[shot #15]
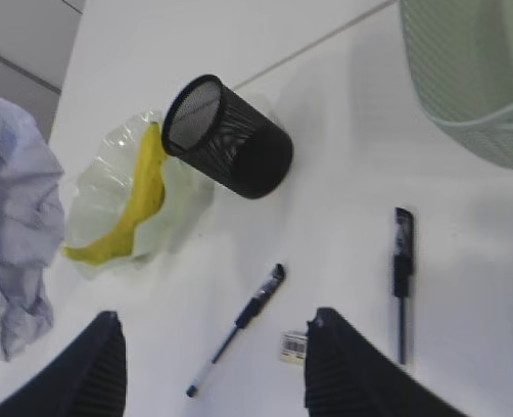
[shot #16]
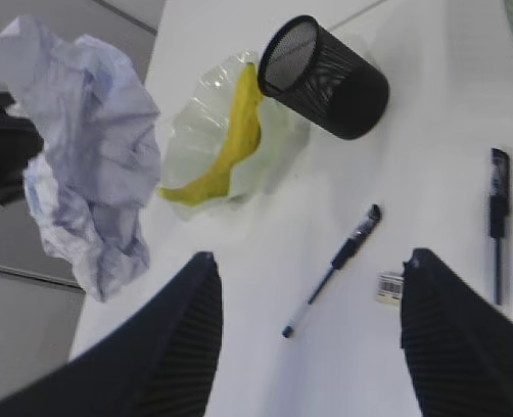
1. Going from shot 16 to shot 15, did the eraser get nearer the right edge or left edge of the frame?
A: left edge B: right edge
A: left edge
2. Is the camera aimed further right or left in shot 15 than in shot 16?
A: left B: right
B: right
